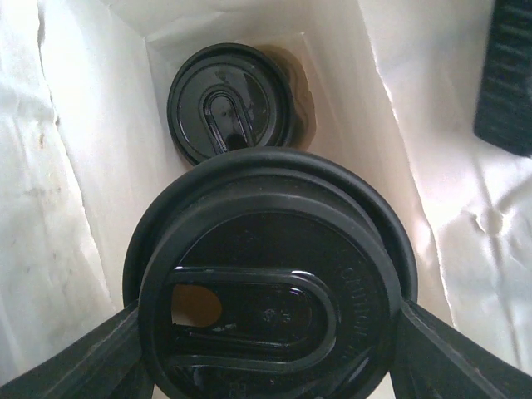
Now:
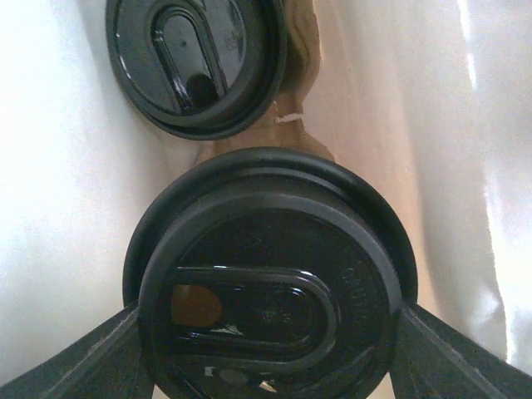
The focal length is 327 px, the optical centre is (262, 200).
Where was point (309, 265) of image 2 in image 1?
moved
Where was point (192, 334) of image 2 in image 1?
moved
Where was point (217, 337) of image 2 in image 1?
moved
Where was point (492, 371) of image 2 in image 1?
on the gripper
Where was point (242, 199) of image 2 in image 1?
moved
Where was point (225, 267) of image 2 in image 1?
moved
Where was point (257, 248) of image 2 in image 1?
moved
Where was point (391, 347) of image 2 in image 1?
on the gripper
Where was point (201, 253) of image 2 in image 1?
on the gripper
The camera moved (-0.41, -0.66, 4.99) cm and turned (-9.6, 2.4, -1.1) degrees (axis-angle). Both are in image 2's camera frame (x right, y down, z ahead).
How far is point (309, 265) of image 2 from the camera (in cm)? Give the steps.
In image 1: it moved, so can't triangulate
Depth ≈ 8.5 cm
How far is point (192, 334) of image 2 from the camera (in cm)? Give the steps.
In image 1: it moved, so can't triangulate
Depth ≈ 8.8 cm
